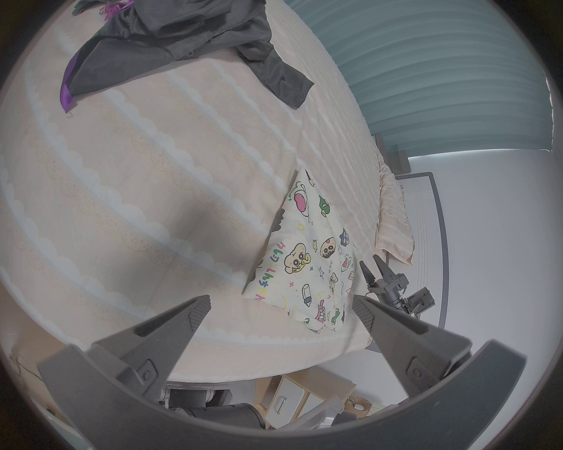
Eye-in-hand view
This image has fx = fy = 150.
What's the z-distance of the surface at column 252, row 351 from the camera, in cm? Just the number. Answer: 18.5
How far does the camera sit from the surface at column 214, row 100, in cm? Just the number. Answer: 16.1
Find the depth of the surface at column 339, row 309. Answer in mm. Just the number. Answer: 330
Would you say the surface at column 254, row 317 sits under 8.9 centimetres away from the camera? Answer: No
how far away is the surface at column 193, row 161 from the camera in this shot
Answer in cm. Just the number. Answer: 14.8
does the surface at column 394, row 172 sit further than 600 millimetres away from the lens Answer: Yes
